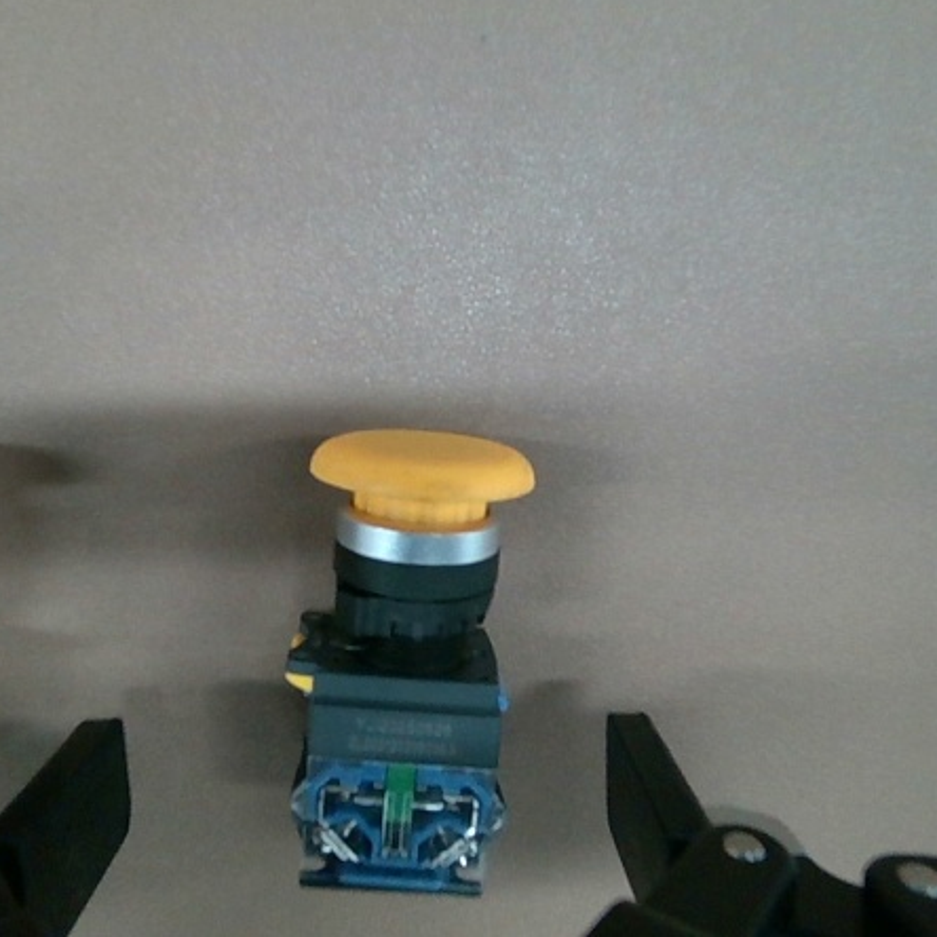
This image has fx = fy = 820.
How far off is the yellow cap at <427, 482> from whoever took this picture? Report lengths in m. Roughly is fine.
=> 0.14 m
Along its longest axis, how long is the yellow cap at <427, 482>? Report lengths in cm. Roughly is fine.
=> 4 cm
